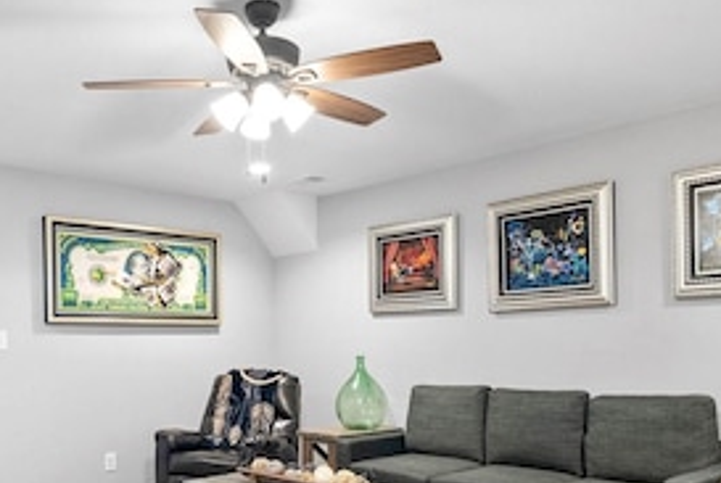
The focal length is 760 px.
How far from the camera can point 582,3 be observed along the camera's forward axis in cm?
292

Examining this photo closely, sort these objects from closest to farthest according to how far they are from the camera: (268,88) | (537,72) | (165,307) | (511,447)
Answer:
1. (268,88)
2. (537,72)
3. (511,447)
4. (165,307)

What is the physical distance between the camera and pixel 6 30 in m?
2.81

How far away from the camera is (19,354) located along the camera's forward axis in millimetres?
4611

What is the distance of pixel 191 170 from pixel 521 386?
2514mm

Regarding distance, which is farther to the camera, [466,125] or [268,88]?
[466,125]

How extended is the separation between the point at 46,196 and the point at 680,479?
13.2ft

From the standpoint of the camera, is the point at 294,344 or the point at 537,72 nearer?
the point at 537,72

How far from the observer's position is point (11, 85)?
336 cm

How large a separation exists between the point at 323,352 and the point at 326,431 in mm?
1242

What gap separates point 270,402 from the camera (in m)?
5.12

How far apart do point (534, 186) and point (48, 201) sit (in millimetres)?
3111

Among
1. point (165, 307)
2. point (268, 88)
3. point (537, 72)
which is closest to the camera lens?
point (268, 88)

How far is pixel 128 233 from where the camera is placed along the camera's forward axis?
17.3ft

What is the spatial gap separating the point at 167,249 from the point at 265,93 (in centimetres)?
306

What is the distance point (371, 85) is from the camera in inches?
143

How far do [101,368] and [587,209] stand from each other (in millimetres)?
3270

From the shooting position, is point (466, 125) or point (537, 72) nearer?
point (537, 72)

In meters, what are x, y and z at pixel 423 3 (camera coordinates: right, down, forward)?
(0.20, -0.81, 2.82)

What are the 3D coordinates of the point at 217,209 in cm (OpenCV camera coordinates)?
(-115, -24, 597)

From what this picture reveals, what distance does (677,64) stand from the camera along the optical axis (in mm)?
3544

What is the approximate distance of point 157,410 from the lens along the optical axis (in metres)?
5.31

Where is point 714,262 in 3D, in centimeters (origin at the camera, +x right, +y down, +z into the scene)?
(171, 13, 399)
